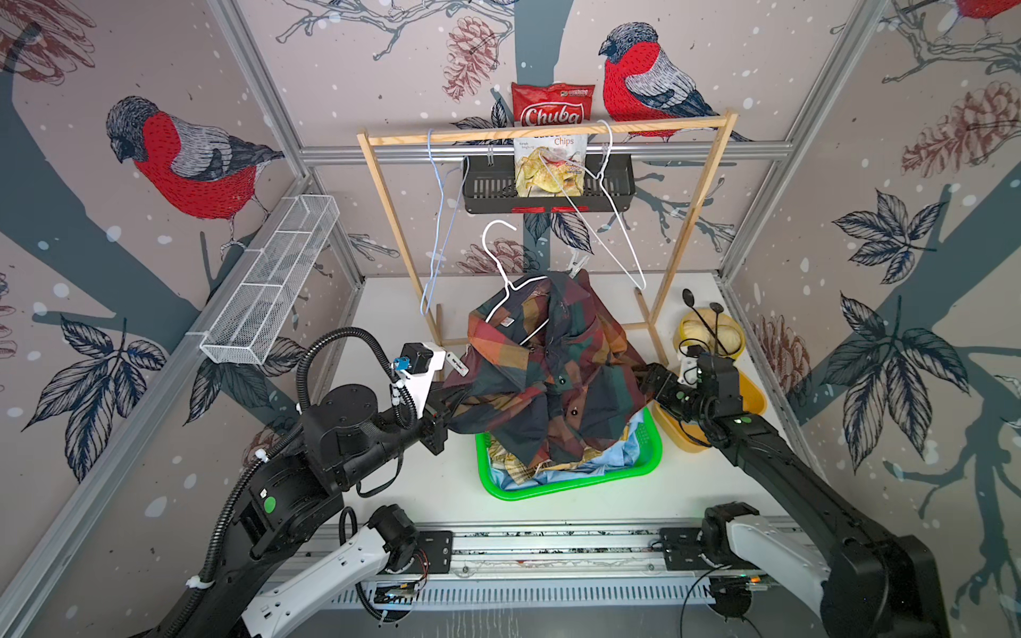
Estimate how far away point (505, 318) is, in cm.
63.5
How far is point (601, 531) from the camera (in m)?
0.785
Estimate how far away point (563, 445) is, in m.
0.725
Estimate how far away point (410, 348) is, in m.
0.469
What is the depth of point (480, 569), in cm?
73.8
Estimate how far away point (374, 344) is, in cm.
42.8
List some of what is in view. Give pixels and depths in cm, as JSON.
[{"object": "white wire mesh basket", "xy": [257, 297], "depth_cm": 76.4}, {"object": "wooden clothes rack", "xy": [429, 316], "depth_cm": 96.3}]
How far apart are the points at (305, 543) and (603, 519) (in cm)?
58.1
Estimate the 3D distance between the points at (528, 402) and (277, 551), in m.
0.400
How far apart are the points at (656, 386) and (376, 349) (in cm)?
55.5
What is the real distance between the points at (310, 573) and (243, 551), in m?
0.218
